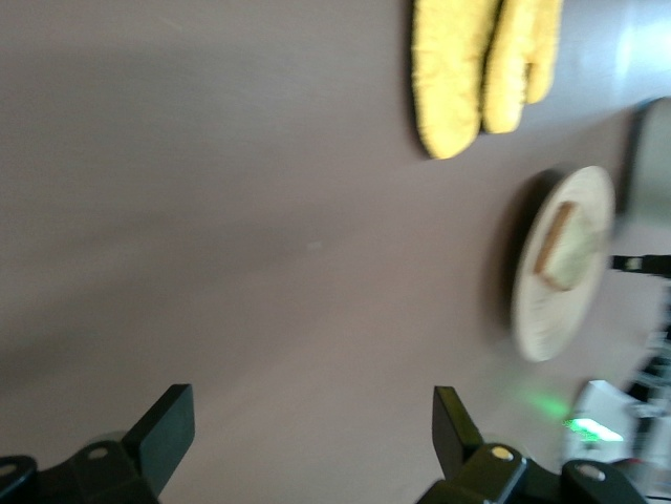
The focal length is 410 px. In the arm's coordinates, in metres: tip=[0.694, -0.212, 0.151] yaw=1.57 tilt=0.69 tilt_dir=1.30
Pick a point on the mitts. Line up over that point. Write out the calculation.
Mitts: pixel (482, 68)
Spot straight below the gripper: (190, 308)
Gap right in the picture ≈ 0.304 m
Gap up in the picture ≈ 0.176 m
Picture right, in the arm's axes = (cos(yaw), sin(yaw)) = (cos(1.57), sin(1.57)) = (0.001, 1.000)
Picture up, in the arm's axes = (-sin(yaw), cos(yaw)) = (-1.000, 0.001)
Move = gap right × picture right + gap up × picture up = 0.304 × (0.001, 1.000) + 0.176 × (-1.000, 0.001) = (-0.176, 0.304) m
Goal = tip + move = (0.694, -0.212) + (-0.176, 0.304) = (0.518, 0.092) m
Length of the move = √((-0.176)² + 0.304²) = 0.351 m
Lined up before moving (within 0.02 m)? 0.351 ≥ 0.02, so no
